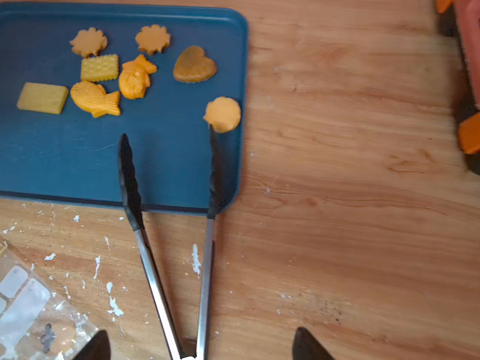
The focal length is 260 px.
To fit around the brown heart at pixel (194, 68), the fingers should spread 4 centimetres.
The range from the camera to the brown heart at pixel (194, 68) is 31 centimetres.
